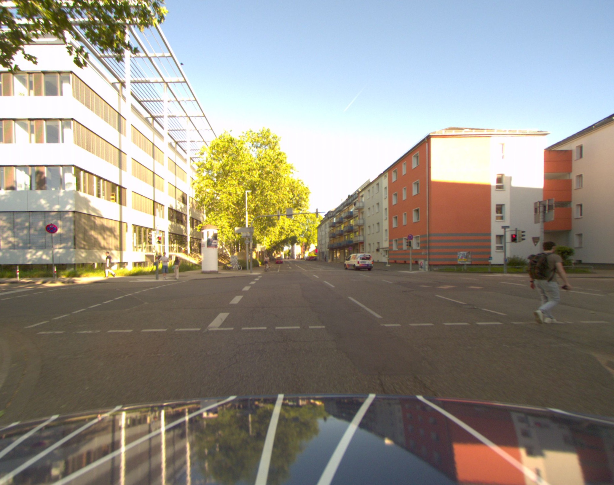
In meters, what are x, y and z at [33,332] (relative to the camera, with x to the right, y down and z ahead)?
(-6.11, 2.01, 5.35)

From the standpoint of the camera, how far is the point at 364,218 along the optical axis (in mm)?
45400

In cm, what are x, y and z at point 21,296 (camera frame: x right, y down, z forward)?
(-1146, 216, 965)

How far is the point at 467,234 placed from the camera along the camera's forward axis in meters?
25.9

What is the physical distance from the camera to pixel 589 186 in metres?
27.3

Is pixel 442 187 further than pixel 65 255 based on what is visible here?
Yes

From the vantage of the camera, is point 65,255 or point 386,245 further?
point 386,245

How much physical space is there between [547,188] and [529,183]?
364cm

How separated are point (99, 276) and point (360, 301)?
18.4 m

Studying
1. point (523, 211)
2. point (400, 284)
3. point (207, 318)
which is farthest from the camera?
point (523, 211)

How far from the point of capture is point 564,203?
2963cm

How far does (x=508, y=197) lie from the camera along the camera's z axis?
26.4 meters

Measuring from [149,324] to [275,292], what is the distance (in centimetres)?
579

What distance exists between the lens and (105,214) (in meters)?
24.1

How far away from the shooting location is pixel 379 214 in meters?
38.8

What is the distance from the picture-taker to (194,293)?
10.7 m

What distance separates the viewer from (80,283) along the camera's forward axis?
15072 millimetres

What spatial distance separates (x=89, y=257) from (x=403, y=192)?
31807mm

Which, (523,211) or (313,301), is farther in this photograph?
(523,211)

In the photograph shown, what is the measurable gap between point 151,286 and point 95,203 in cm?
1503

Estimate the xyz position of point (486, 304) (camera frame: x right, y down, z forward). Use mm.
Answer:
(5658, 1982, 9063)

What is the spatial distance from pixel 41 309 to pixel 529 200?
3445cm

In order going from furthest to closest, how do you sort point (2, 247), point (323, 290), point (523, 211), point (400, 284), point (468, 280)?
point (523, 211) > point (2, 247) > point (468, 280) > point (400, 284) > point (323, 290)
